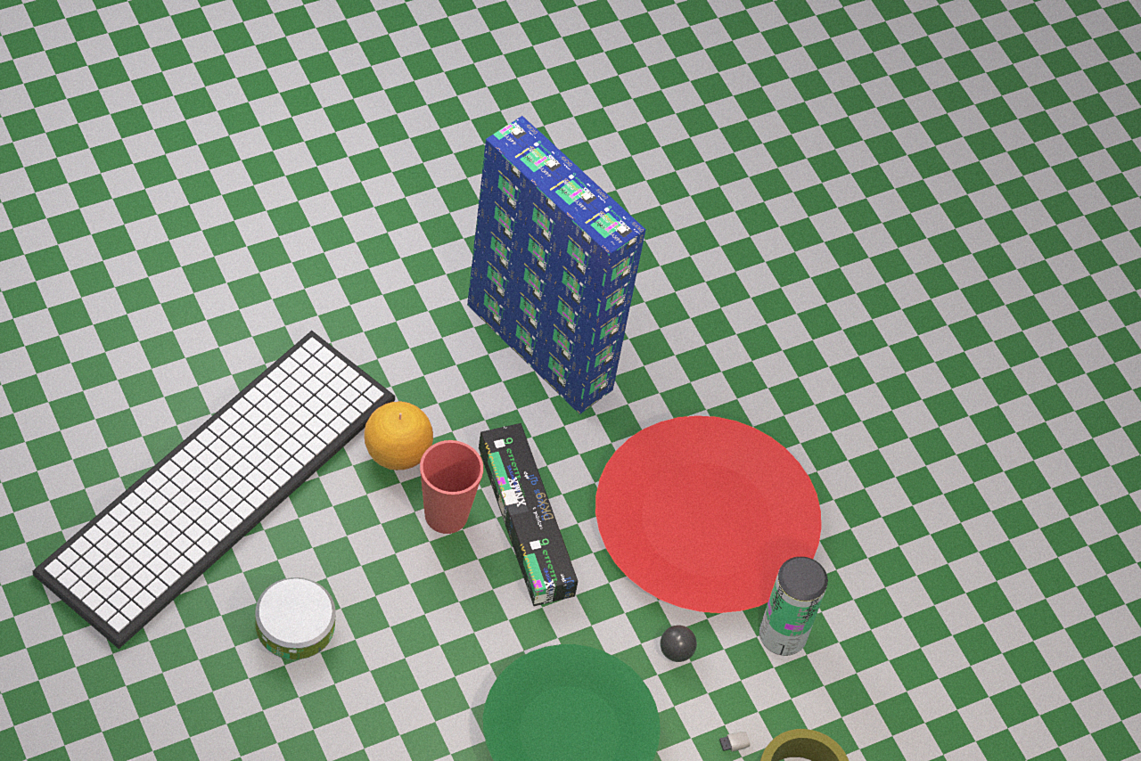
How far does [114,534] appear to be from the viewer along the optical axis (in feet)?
9.207

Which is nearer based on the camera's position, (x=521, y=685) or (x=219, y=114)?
(x=521, y=685)

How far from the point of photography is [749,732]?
9.086 feet

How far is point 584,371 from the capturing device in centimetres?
290.0

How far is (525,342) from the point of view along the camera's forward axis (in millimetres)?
2974

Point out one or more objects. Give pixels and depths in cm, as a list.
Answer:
- plug (734,741): 275.0 cm
- ball (678,643): 277.7 cm

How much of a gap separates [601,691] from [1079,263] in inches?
33.45

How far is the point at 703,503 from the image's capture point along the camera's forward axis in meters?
2.915

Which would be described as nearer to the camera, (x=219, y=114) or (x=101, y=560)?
(x=101, y=560)

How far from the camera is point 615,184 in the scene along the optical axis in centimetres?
315.8

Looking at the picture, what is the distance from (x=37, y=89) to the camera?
3151 millimetres

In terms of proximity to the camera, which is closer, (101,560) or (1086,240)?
(101,560)

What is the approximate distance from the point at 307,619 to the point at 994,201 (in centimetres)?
103.3

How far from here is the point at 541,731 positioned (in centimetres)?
274.2

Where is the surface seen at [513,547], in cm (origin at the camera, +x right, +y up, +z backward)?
(-6.3, -18.4, -286.4)

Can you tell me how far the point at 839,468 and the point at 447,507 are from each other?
18.49 inches

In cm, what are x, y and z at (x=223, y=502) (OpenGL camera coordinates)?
(-38.1, -13.3, -284.4)

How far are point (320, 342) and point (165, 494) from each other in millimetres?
265
